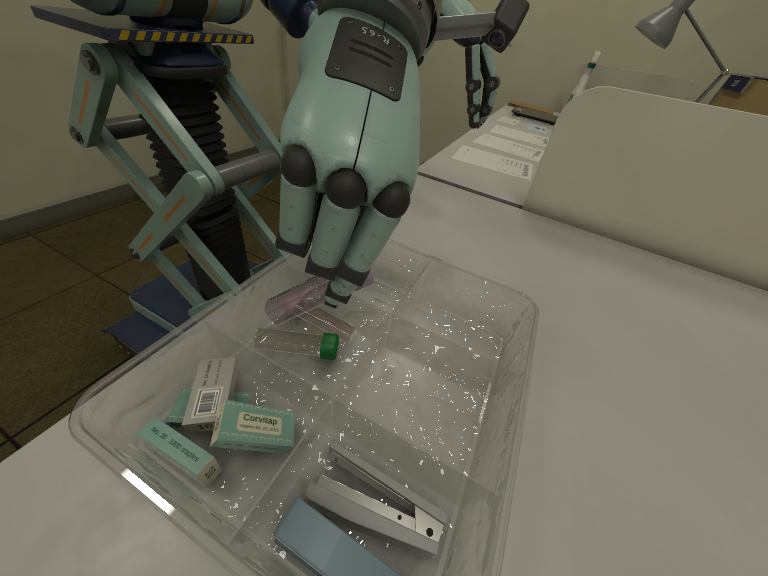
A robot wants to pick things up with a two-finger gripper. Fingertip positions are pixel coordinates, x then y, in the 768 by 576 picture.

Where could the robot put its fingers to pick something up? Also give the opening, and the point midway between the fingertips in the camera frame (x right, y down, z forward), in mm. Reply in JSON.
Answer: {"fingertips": [[310, 351], [348, 355]], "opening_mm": 37, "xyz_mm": [-53, 64, 298]}

